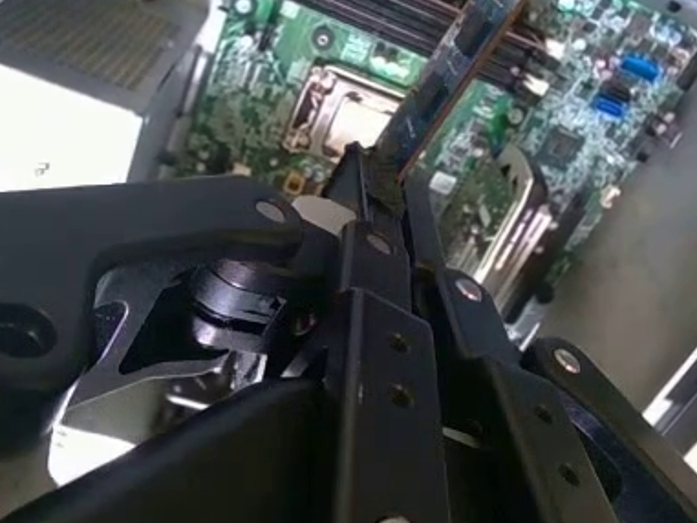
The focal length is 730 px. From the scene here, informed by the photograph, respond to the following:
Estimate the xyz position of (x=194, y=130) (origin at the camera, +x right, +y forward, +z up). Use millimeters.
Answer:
(-85, 399, 72)

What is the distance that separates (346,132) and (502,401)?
0.32 meters

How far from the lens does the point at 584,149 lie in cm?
40.8

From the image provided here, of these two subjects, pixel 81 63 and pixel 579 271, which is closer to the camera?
pixel 81 63

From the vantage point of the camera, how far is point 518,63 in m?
0.37

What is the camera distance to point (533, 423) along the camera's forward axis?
8.8 cm

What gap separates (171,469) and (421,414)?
0.03 meters

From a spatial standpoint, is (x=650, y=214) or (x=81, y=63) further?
(x=650, y=214)

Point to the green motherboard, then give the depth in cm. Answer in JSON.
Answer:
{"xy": [324, 28], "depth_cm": 37.0}

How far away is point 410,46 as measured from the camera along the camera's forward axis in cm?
36.9

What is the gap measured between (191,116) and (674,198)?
26.2 cm

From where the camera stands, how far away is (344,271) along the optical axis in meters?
0.11

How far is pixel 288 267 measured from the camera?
111 millimetres

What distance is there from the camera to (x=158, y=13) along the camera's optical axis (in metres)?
0.34

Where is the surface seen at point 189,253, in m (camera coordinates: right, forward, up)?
(-0.021, 0.097, 0.001)

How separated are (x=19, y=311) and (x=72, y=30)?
247 mm

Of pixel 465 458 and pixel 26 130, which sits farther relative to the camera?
pixel 26 130

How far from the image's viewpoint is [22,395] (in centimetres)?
6.4
